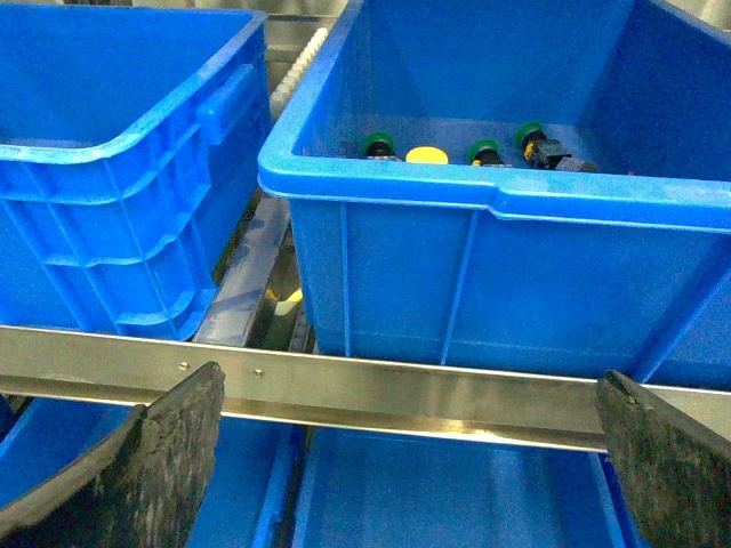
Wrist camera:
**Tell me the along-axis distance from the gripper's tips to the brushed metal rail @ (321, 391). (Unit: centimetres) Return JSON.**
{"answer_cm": 15.1}

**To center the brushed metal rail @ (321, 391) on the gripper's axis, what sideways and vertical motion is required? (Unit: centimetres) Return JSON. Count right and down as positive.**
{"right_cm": -3.8, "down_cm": 14.8}

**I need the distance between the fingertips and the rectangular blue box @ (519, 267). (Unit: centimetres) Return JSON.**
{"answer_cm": 15.8}

